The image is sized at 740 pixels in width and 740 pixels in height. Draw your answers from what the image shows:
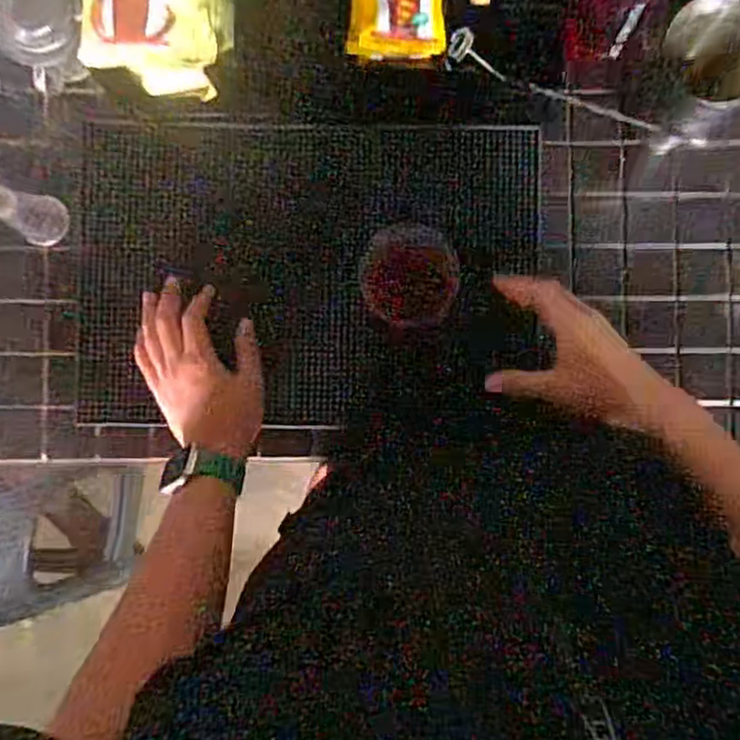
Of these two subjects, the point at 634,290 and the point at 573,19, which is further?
the point at 634,290

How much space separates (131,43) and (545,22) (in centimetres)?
34.5

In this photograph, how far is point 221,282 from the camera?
0.603 meters

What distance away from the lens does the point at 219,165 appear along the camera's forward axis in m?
0.597

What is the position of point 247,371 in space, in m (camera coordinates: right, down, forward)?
(-0.108, 0.001, 0.602)

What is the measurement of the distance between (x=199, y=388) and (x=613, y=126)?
45.8cm

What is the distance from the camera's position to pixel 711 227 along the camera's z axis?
59.7cm

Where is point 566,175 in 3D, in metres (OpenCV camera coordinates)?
(0.193, -0.190, 0.612)

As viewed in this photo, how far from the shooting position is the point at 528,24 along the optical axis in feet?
1.832

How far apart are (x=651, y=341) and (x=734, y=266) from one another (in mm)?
104

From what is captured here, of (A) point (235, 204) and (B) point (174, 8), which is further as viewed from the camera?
(A) point (235, 204)

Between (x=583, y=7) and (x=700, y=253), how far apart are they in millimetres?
250

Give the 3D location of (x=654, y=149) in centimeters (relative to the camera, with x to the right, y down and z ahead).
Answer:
(27.7, -21.4, 59.9)

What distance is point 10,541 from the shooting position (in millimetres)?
1126

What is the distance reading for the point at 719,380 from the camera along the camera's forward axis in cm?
60.3

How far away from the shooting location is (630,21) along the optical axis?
541mm

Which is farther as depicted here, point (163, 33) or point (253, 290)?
point (253, 290)

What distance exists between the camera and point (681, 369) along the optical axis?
0.611m

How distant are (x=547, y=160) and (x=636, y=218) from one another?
0.105 meters

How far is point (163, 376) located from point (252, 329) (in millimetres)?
87

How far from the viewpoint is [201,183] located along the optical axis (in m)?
0.597
